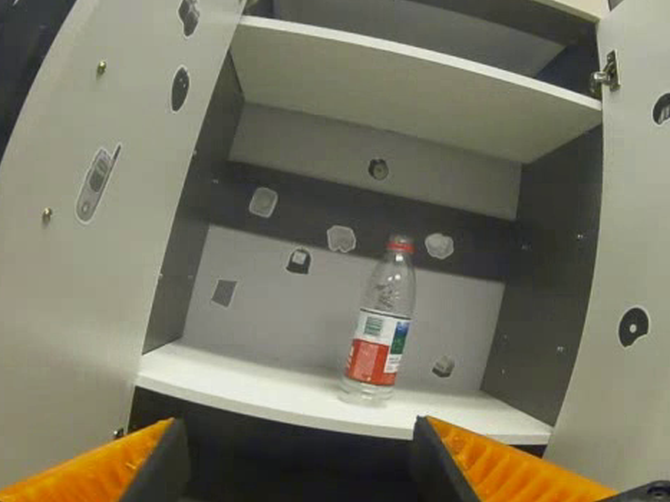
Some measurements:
Depth estimate for point (x=510, y=135), please.
=> 614 mm
What distance separates point (x=586, y=377) from the camera?
=> 413 mm
Which is nearest the camera out of point (x=639, y=372) and point (x=291, y=101)?
=> point (x=639, y=372)
Roughly how far is point (x=639, y=372) from point (x=660, y=141) in the actual scene?
=> 248 mm
Point (x=197, y=284) or point (x=660, y=141): which one is nearer the camera?
=> point (x=660, y=141)
If you measured straight from point (x=291, y=101) to point (x=141, y=280) with a ruler, what would you get?
=> 420 mm
Checking: how far is point (x=586, y=377) from point (x=510, y=135)?
=> 395 mm
I want to know how far point (x=141, y=280) is from the camera.
=> 369 mm
